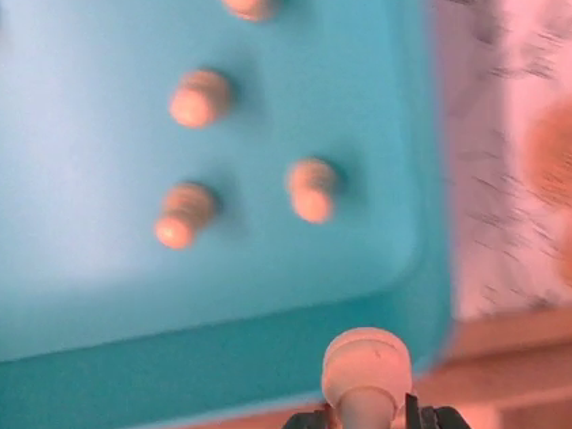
Report the depth value at the spot at (91, 374). A rough figure will do. Answer: Estimated at 20 cm.
Please report the distance between the lens and the tray near (59, 257). A rough figure will do. Answer: About 20 cm.
Please tell me the depth of the spot at (99, 264) as seen from the camera. A rough figure will do. Answer: 21 cm, roughly.
Taking depth into account, what's the distance between the spot at (257, 164) and the tray near (59, 257)? A rough figure will do. Answer: It comes to 7 cm.
Find the real distance, not the image one, between the spot at (262, 355) and the spot at (457, 79). A rough figure will do. Answer: Close to 11 cm.
is the camera less than 38 cm away from the spot at (262, 355)
(Y/N) Answer: Y
Compute the depth of the spot at (364, 406) in camera coordinates. A rough figure will do. Answer: Estimated at 9 cm.
